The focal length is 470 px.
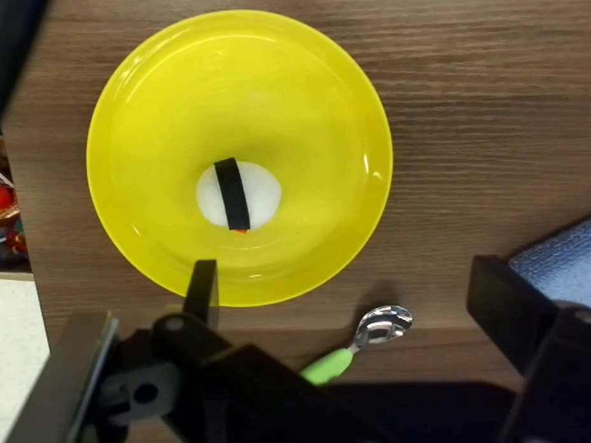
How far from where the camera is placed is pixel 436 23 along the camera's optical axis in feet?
0.95

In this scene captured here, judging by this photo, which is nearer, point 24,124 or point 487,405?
point 487,405

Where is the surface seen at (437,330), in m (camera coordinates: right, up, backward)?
(0.111, -0.086, -0.374)

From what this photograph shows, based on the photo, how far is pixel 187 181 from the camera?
1.009 ft

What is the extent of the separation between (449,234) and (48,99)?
0.29 metres

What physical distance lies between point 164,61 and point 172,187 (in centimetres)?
8.0

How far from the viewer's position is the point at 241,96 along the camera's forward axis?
0.956 ft

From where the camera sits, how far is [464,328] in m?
0.38

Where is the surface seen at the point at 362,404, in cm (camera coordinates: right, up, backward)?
(1.2, -3.3, -8.5)

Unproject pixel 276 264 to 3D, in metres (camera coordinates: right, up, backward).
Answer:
(-0.014, -0.031, -0.331)

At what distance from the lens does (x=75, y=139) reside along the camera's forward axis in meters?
0.30

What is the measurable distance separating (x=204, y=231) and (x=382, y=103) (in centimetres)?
14.7

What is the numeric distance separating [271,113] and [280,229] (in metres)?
0.08

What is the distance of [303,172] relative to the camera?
0.31 m

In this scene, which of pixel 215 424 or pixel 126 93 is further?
pixel 126 93

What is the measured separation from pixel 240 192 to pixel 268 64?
3.17 inches

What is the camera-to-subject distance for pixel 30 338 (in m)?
1.14

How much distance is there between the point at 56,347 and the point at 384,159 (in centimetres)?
23.5

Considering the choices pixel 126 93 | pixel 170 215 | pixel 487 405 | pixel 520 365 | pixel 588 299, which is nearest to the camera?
pixel 487 405

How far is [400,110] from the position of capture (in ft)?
1.01

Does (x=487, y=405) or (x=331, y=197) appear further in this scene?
(x=331, y=197)

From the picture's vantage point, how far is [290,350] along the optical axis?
37.2 cm

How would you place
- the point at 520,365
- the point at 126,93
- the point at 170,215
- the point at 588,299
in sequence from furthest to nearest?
1. the point at 588,299
2. the point at 170,215
3. the point at 126,93
4. the point at 520,365
